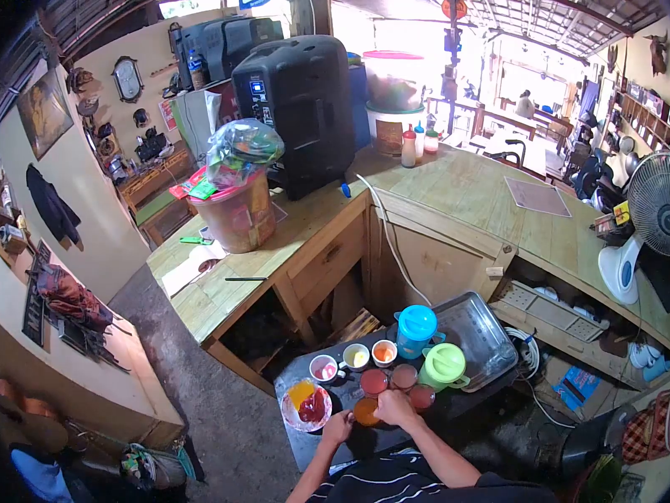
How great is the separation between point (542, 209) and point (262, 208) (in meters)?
1.003

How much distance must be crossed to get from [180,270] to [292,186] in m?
0.484

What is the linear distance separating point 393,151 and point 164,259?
98.3cm

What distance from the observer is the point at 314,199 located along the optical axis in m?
0.906

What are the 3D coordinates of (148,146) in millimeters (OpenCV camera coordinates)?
(-2390, -1321, 2428)

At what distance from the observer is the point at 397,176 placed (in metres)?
0.975

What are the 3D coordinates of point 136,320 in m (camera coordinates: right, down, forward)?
(-1.721, 0.585, 1.670)

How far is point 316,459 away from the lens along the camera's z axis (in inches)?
17.76

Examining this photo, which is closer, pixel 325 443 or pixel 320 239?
pixel 325 443

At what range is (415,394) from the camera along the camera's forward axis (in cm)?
58.5

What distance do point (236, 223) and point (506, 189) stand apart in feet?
3.240

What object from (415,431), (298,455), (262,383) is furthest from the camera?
(262,383)

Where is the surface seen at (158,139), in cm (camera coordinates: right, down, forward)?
(-224.7, -139.8, 246.7)

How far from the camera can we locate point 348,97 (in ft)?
2.477

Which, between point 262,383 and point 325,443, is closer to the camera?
point 325,443

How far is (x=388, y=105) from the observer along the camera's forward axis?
86.3 cm

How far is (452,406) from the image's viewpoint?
64.8 cm

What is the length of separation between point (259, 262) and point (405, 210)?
519 mm

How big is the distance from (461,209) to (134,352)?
2044 mm

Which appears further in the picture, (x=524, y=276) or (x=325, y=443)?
(x=524, y=276)

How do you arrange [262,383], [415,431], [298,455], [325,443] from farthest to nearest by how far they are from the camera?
[262,383], [298,455], [325,443], [415,431]

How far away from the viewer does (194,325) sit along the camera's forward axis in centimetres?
60.0

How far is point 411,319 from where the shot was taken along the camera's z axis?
669 mm
